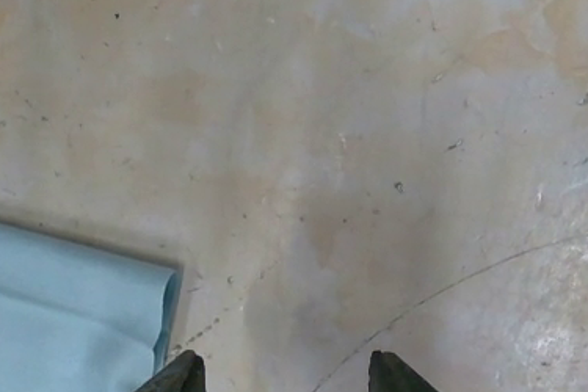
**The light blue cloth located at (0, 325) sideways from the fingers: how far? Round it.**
From here, 0.09 meters left.

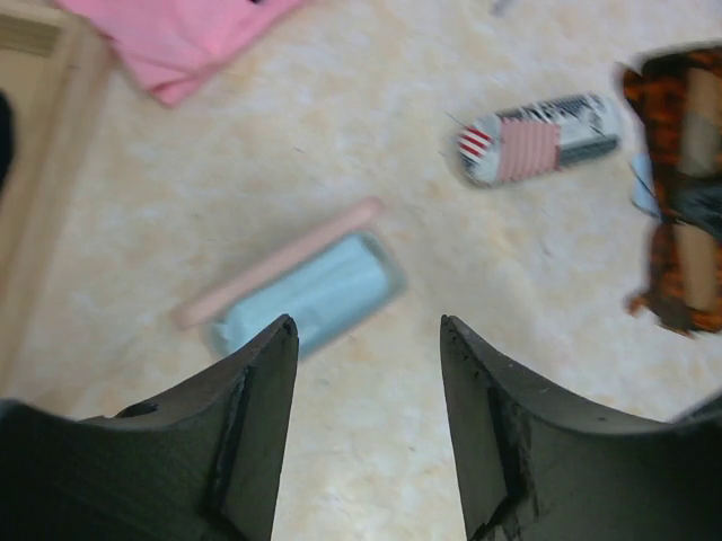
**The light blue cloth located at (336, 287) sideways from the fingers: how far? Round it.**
From here, 0.03 meters left.

